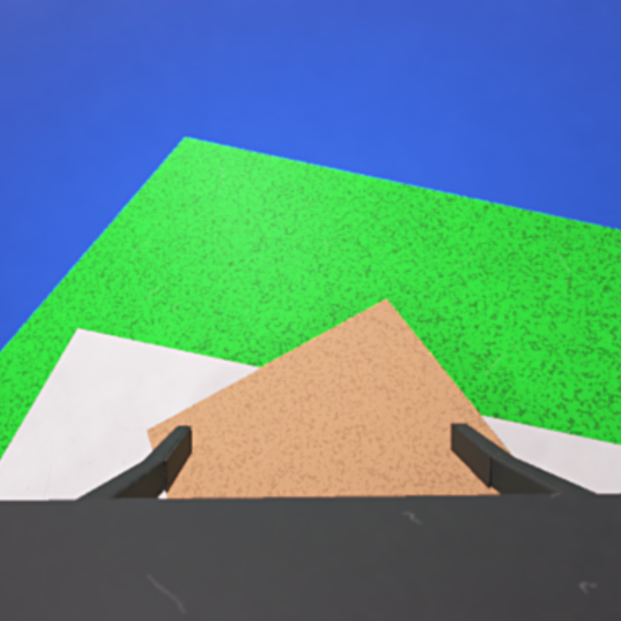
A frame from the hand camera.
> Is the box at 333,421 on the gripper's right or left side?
right
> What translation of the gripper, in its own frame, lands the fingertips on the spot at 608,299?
244 mm right, 47 mm up and 170 mm forward
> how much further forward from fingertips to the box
about 92 mm
